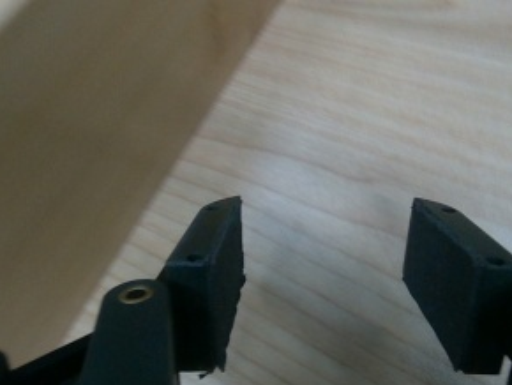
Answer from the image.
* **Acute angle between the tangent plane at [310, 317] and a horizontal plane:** 0°
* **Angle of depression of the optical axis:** 62°
